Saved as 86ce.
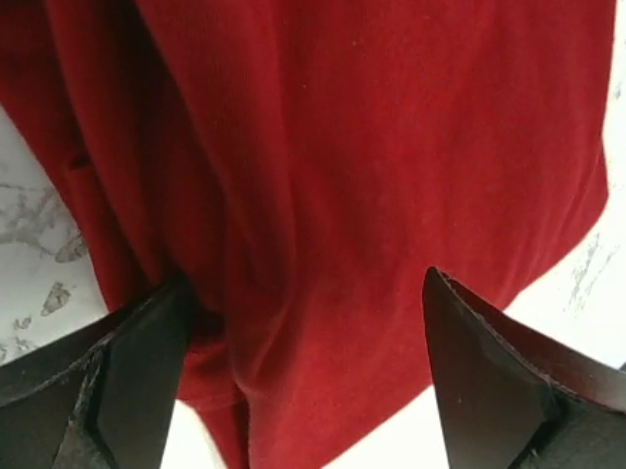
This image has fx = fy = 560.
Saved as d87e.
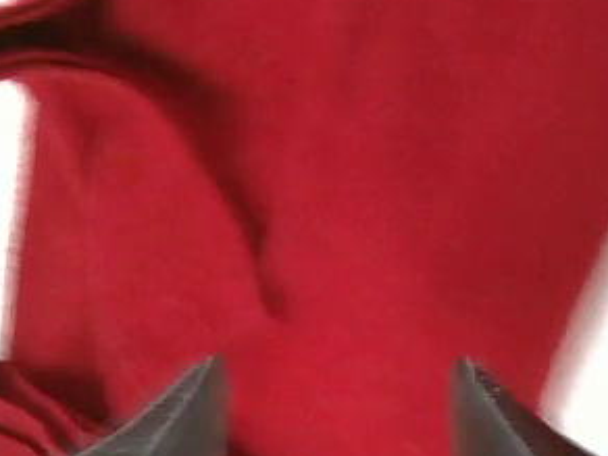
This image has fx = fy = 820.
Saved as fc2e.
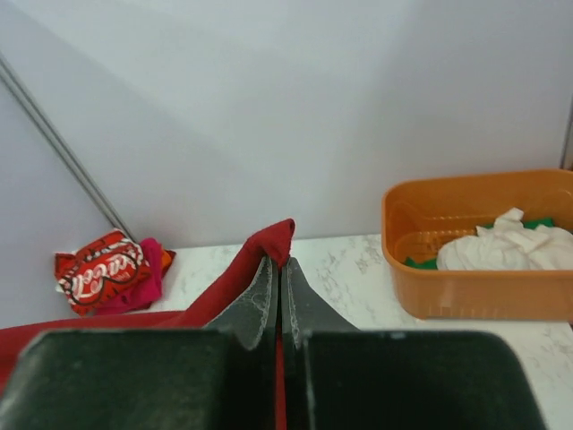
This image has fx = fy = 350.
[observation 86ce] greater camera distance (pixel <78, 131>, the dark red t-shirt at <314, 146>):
the dark red t-shirt at <314, 146>
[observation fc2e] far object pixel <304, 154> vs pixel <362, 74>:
pixel <304, 154>
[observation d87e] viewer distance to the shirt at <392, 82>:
224 millimetres
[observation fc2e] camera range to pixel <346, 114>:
736 millimetres
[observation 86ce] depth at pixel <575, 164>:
217 millimetres
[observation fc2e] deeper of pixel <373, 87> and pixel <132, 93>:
pixel <132, 93>
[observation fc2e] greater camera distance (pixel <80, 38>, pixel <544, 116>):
pixel <80, 38>
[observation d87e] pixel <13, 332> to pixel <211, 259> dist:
98 millimetres
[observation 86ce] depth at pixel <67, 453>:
78 millimetres
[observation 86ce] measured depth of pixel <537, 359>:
87 millimetres
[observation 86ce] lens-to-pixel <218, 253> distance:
126 millimetres
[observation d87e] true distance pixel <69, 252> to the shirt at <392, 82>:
123 millimetres
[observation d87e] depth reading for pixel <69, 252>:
273 millimetres
